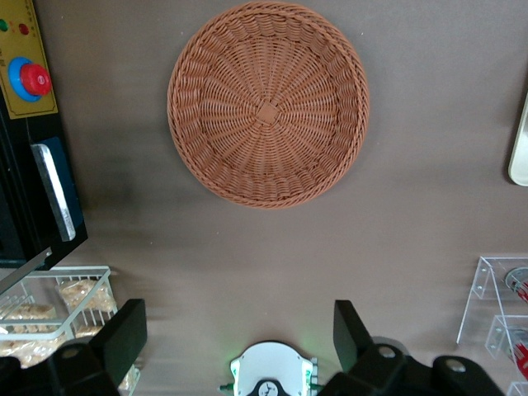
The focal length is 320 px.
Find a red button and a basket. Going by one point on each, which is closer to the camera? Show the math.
Red button: at (35, 80), depth ≈ 44.2 cm
Basket: at (269, 102), depth ≈ 49.9 cm
Depths: 44.2 < 49.9
Answer: red button
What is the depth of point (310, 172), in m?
0.531
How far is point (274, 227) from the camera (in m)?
0.598
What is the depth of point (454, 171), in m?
0.538
